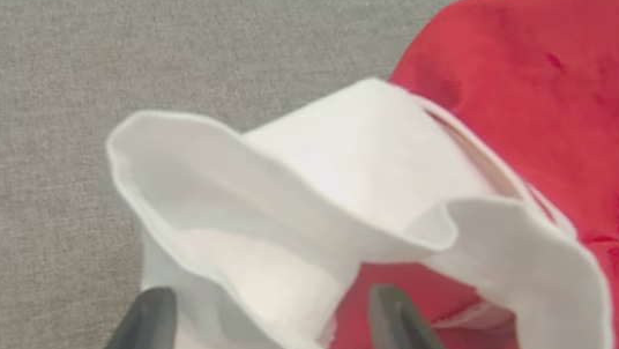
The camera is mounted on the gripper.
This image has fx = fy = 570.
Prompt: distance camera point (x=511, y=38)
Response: roughly 17.7 cm

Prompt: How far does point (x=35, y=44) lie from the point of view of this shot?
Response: roughly 20.5 cm

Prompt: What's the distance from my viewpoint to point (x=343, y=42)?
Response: roughly 23.1 cm

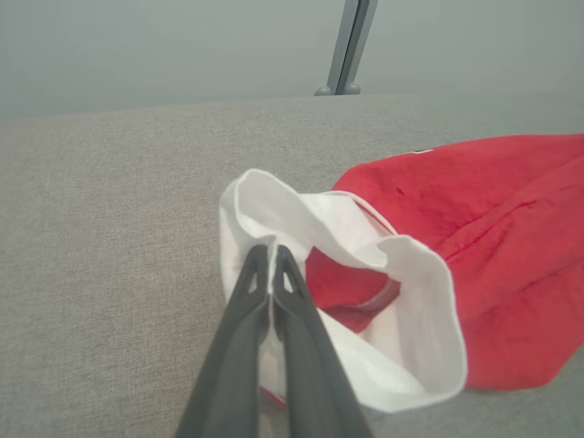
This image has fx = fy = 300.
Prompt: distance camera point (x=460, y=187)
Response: roughly 18.9 cm

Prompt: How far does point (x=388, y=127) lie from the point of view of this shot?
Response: roughly 33.0 cm

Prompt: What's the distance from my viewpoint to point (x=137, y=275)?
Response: roughly 17.6 cm

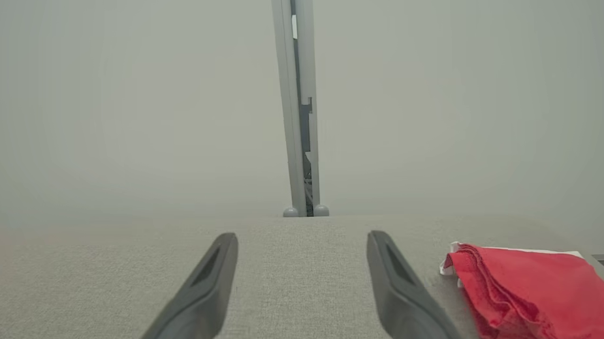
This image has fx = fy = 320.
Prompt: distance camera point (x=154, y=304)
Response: roughly 31.9 cm

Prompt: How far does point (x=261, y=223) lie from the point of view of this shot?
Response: roughly 49.3 cm

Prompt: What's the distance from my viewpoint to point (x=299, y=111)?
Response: roughly 74.1 cm

